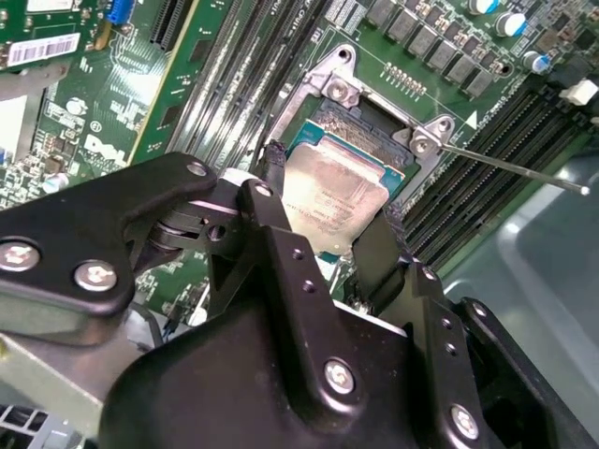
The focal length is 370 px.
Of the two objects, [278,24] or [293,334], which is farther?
[278,24]

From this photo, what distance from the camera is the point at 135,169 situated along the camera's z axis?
0.09 m

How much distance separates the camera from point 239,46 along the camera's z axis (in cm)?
15.3

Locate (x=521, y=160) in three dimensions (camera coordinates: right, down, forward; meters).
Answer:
(0.106, -0.029, 0.174)

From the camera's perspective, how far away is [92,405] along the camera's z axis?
0.179ft

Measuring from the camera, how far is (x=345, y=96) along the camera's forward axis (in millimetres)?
159

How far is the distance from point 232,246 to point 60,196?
1.87 inches

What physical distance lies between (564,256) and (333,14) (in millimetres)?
143

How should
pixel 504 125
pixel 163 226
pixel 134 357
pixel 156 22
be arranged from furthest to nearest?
pixel 504 125 > pixel 156 22 > pixel 163 226 > pixel 134 357

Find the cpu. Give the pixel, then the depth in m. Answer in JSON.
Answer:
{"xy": [336, 202], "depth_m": 0.146}

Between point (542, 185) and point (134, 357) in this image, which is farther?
point (542, 185)

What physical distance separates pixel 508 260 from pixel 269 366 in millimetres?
164

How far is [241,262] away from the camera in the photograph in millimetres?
97

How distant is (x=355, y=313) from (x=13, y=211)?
0.238ft

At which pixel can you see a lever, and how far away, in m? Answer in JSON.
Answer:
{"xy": [510, 168], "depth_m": 0.130}

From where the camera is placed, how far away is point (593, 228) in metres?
0.16

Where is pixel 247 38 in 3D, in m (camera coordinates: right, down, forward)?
(-0.021, -0.075, 0.151)

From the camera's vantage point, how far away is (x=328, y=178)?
0.14 m

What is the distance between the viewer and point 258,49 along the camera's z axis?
6.04 inches
